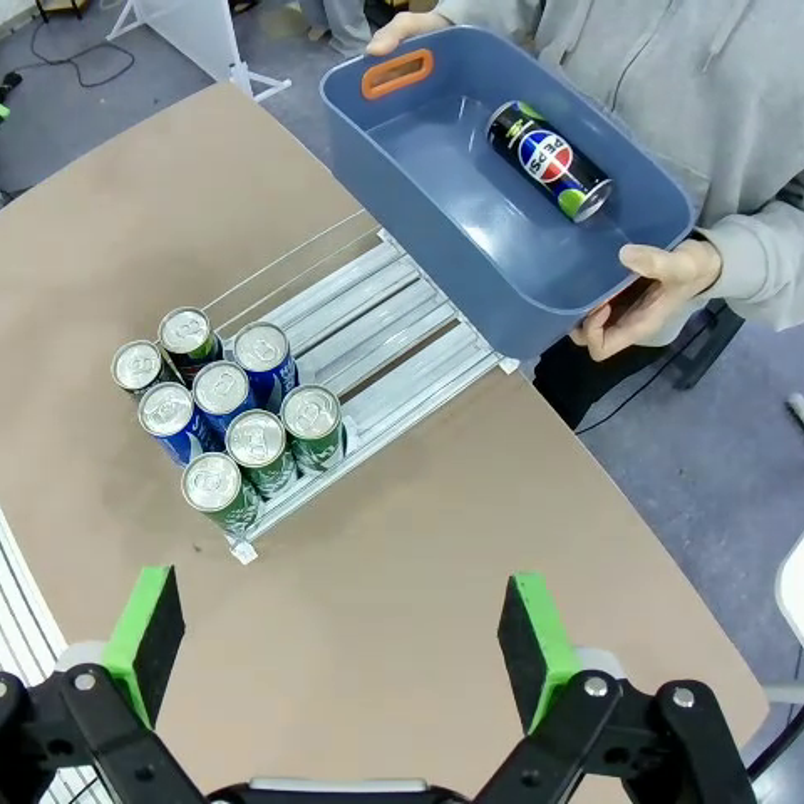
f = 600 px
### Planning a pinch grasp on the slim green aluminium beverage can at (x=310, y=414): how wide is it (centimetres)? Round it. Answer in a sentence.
Width-wise, the slim green aluminium beverage can at (x=310, y=414) comes in at 4 centimetres.

